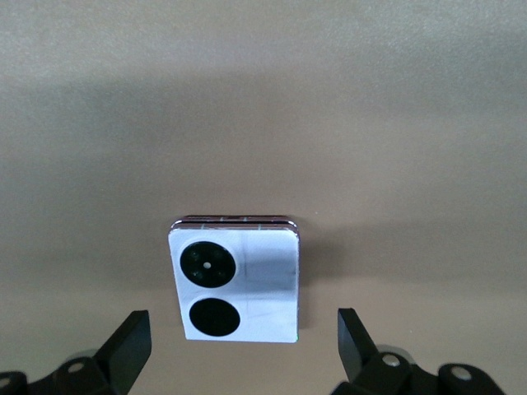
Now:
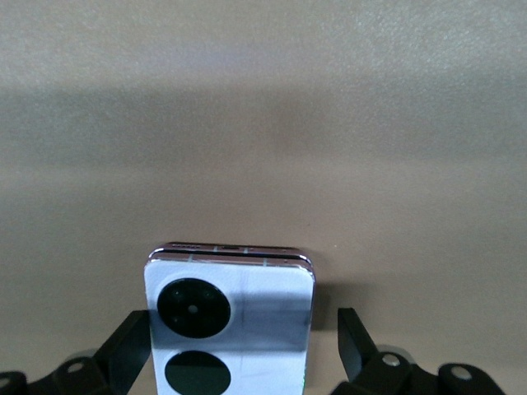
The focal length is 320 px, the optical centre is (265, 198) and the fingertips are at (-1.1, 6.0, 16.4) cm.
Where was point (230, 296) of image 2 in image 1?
[234, 254]
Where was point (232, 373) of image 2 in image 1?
[241, 314]
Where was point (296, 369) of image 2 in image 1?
[289, 310]
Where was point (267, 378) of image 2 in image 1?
[268, 318]
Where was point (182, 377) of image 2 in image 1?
[203, 319]
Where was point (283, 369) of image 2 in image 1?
[280, 310]
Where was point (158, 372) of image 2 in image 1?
[184, 316]
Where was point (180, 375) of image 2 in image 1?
[201, 317]
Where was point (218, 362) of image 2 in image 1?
[229, 306]
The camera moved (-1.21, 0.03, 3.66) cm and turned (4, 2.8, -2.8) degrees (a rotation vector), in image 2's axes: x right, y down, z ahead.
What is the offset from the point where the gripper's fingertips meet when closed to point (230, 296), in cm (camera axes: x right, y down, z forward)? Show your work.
Match in image 1: (234, 254)
Lens distortion: small
Without the rotation = (234, 254) rotated by (-4, -2.8, 2.8) degrees = (214, 276)
Parallax in y = 276 − 296 = -20 px
Pixels from centre = 276 − 198 = 78 px
Depth = (focal length × move down − pixels from centre × move ahead) ÷ parallax = (320 × 0.03 − 78 × 3.66) ÷ (-20) = (9.6 − 285.48) ÷ (-20) = -275.88 ÷ (-20) = 13.8 cm
Right of the camera = (x − centre x) × depth ÷ focal length = (230 − 265) × 13.8 ÷ 320 = -1.5 cm
Down from the camera = (y − centre y) × depth ÷ focal length = (296 − 198) × 13.8 ÷ 320 = 4.2 cm
Offset = (right, down, depth) − fingertips = (-1.5, 4.2, 13.8) − (-1.1, 6.0, 16.4) = (-0.4, -1.8, -2.6) cm
Would closing now pinch that exact spot? no
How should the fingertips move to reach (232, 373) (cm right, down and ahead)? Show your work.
Match in image 1: (241, 314)
Lens distortion: small
Without the rotation = (241, 314) rotated by (-4, -2.8, 2.8) degrees = (218, 339)
Parallax in y = 339 − 373 = -34 px
Pixels from centre = 339 − 198 = 141 px
Depth = (focal length × move down − pixels from centre × move ahead) ÷ parallax = (320 × 0.03 − 141 × 3.66) ÷ (-34) = (9.6 − 516.06) ÷ (-34) = -506.46 ÷ (-34) = 14.9 cm
Right of the camera = (x − centre x) × depth ÷ focal length = (232 − 265) × 14.9 ÷ 320 = -1.5 cm
Down from the camera = (y − centre y) × depth ÷ focal length = (373 − 198) × 14.9 ÷ 320 = 8.1 cm
Offset = (right, down, depth) − fingertips = (-1.5, 8.1, 14.9) − (-1.1, 6.0, 16.4) = (-0.4, 2.1, -1.5) cm
Would closing now pinch that exact spot? no
